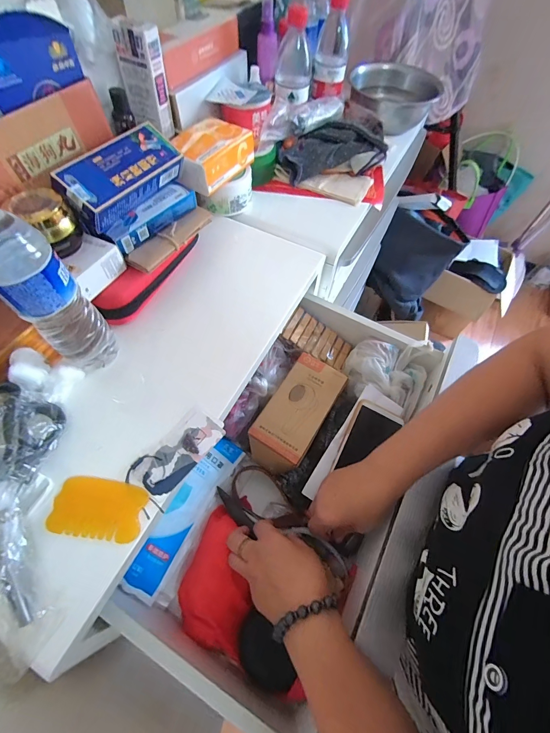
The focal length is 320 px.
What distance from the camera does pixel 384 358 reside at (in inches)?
19.73

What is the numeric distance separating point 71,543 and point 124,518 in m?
0.057

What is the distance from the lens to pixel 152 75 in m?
0.420

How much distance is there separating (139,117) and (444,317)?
1456mm

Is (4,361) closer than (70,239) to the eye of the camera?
Yes

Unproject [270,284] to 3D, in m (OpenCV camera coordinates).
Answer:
(-0.008, -0.147, 0.565)

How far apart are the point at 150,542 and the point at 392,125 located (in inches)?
35.26

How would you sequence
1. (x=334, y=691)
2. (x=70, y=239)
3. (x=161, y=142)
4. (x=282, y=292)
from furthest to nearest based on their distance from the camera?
(x=282, y=292) > (x=161, y=142) > (x=70, y=239) > (x=334, y=691)

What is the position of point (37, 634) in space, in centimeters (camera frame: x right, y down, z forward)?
(-19.4, 21.8, 25.7)

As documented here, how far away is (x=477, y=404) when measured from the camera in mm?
336

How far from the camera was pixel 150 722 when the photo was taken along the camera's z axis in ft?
1.146

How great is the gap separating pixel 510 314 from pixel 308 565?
188.2 cm

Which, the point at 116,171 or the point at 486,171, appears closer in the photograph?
the point at 116,171

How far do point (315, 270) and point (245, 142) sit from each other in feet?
0.721

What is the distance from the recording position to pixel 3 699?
10.32 inches

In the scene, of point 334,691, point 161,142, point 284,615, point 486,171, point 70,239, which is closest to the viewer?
point 334,691

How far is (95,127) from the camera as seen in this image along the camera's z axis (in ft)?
1.294

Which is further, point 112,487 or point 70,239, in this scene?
point 70,239

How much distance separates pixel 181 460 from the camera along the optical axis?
1.148 ft

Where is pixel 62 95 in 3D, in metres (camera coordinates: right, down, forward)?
(-0.235, -0.300, 0.350)

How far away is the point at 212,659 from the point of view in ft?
1.139

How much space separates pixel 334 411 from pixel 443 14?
0.998 metres

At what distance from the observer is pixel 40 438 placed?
0.334 m
